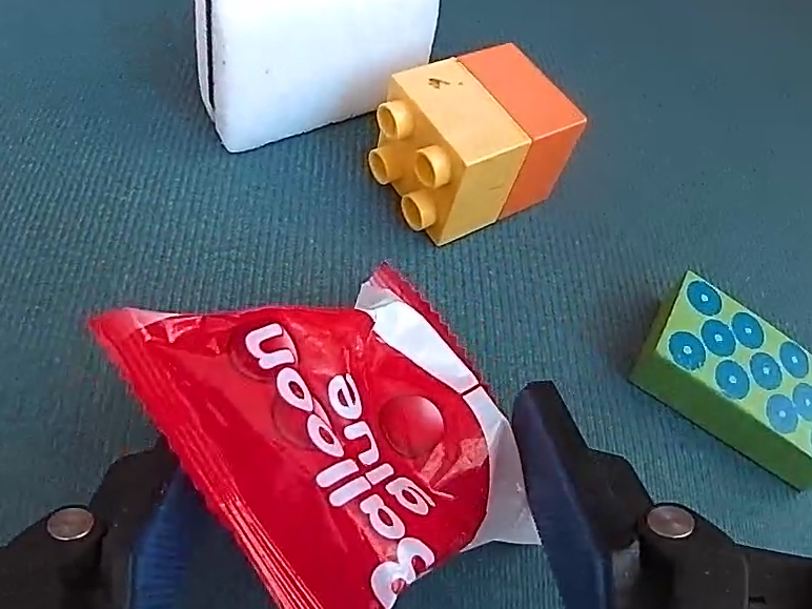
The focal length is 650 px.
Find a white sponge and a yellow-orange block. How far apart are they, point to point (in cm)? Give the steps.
White sponge: at (315, 36), depth ≈ 15.1 cm
Yellow-orange block: at (478, 141), depth ≈ 14.1 cm
Offset across the image ≈ 4.6 cm
Depth offset = 15.1 - 14.1 = 1.0 cm
Straight-line distance = √(offset across the image² + depth offset²) = √(4.6² + 1.0²) = 4.7 cm
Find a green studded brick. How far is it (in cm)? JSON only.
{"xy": [741, 378], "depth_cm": 13.1}
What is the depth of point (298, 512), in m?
0.08
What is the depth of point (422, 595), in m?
0.11
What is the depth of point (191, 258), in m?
0.15
